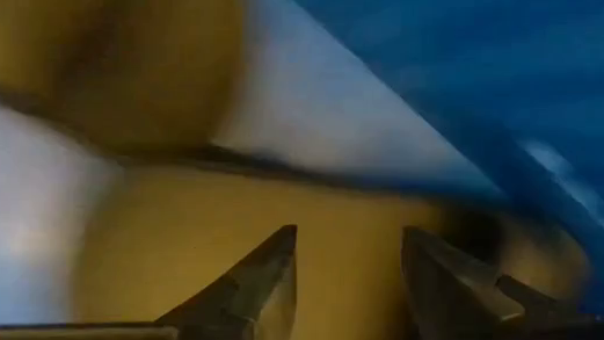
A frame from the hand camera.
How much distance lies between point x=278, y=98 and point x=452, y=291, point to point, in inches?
4.9

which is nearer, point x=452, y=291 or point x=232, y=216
point x=452, y=291

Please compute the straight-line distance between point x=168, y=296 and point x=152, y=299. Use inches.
0.2

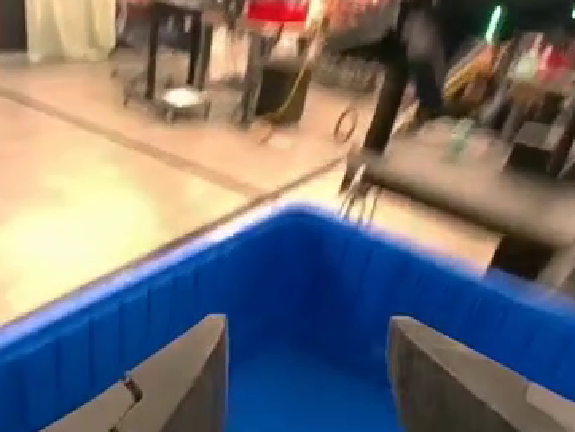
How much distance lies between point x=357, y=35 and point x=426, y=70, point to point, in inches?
3.4

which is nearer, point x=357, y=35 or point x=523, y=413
point x=523, y=413

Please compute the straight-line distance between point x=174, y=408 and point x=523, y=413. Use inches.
1.7

